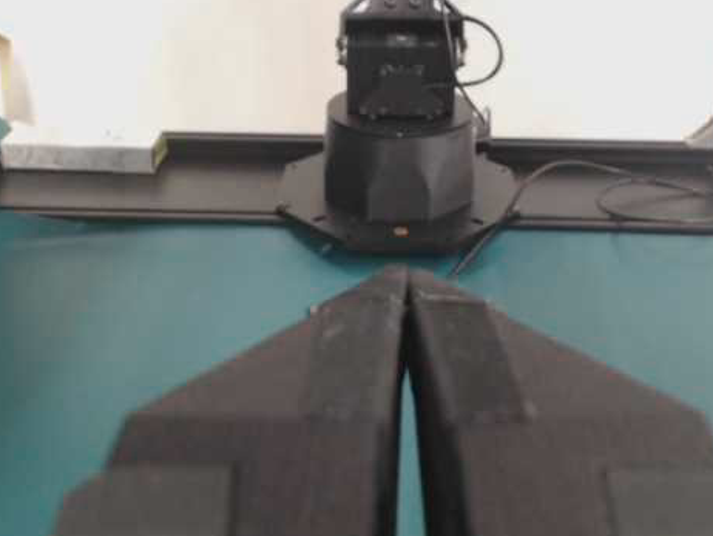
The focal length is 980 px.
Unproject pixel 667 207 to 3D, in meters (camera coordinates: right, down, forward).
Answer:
(0.252, -0.049, 0.791)

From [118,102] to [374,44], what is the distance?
2.112 feet

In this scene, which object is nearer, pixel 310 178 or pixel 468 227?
pixel 468 227

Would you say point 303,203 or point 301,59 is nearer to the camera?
point 303,203

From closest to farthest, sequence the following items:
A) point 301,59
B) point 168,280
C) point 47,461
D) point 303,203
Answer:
point 47,461, point 168,280, point 303,203, point 301,59

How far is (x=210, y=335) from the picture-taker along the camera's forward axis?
65.0 centimetres

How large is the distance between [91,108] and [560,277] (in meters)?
0.77

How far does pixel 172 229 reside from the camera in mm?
765

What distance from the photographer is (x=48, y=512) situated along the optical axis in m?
0.52

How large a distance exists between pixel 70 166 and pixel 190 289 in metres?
0.23

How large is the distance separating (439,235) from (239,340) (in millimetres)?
178

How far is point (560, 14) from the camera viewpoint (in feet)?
3.76

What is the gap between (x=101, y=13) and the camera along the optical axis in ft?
3.90

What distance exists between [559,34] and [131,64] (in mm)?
527

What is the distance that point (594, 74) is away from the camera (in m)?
1.18

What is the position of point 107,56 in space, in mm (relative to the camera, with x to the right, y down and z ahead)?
(-311, -264, 1219)

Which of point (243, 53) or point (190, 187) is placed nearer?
point (190, 187)

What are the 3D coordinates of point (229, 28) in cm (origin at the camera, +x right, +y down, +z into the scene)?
(-15.5, -29.1, 118.8)

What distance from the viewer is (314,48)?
119.3cm

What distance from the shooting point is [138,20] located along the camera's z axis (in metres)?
1.19

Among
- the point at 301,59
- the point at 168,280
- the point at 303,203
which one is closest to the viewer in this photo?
the point at 168,280

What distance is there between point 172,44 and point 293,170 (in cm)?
46.1

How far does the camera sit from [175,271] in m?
0.72
